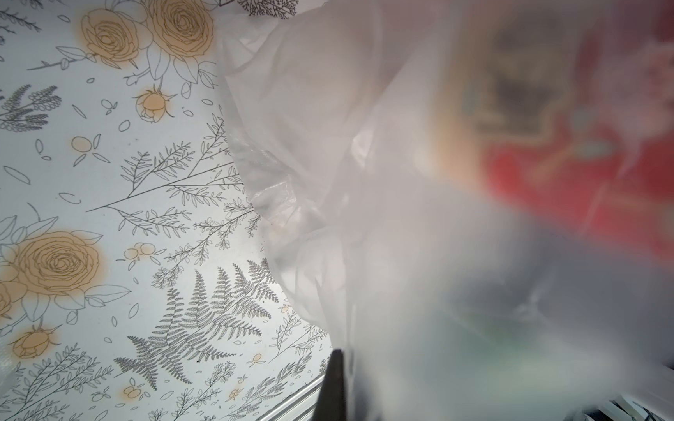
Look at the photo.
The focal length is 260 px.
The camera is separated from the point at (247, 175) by 22.9 cm.
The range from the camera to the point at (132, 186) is 19.0 cm.
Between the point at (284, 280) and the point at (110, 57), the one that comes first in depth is the point at (110, 57).
